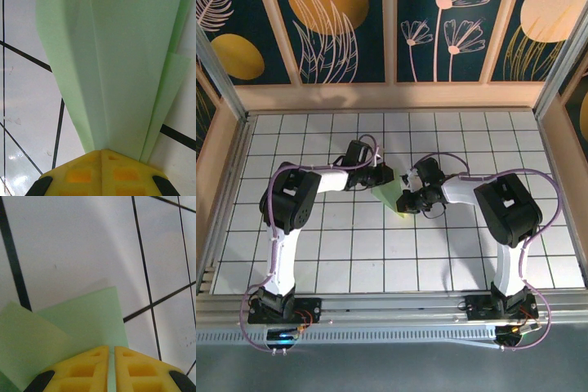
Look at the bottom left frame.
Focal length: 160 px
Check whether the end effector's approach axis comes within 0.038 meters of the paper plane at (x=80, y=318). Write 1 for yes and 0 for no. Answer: 1
